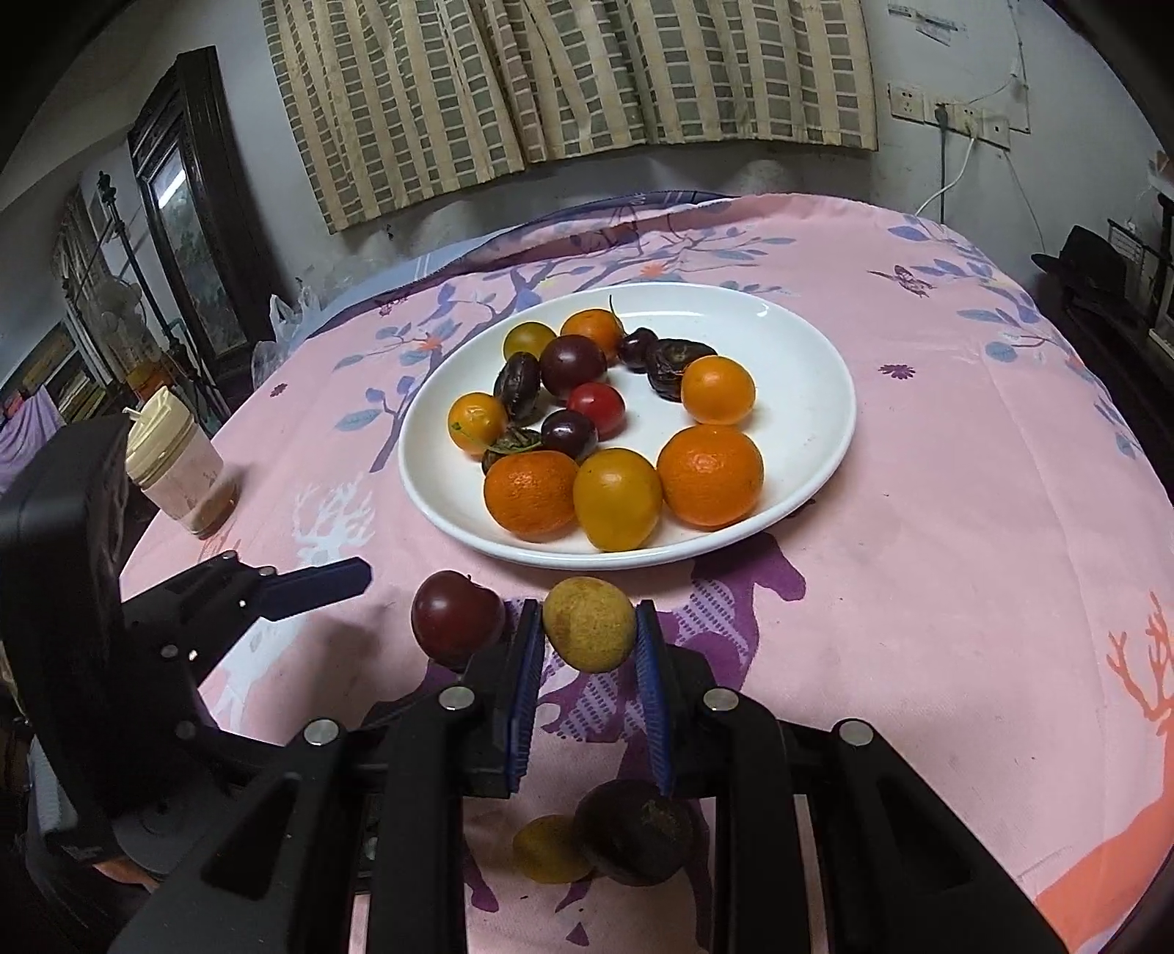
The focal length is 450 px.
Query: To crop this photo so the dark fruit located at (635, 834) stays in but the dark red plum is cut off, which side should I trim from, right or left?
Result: left
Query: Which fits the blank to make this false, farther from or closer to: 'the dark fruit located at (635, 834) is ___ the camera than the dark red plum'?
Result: farther from
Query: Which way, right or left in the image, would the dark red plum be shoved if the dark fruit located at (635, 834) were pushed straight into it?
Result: left
